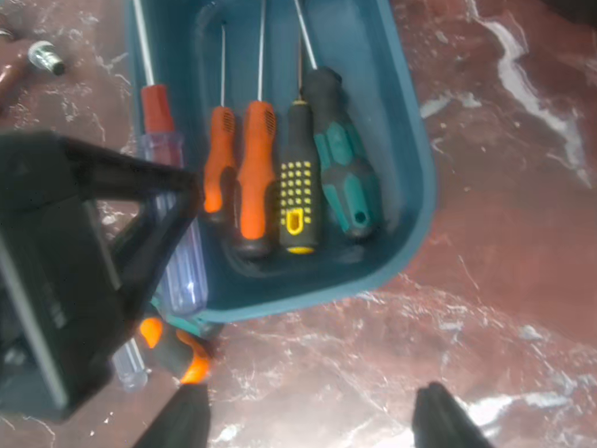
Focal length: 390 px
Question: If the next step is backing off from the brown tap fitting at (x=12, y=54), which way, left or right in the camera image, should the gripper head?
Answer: Right

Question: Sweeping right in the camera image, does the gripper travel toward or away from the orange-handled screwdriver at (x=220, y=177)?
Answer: Away from

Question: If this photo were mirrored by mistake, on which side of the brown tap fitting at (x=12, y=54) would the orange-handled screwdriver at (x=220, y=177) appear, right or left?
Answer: Left

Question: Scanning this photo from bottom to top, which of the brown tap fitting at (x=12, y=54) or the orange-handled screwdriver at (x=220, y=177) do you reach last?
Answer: The brown tap fitting

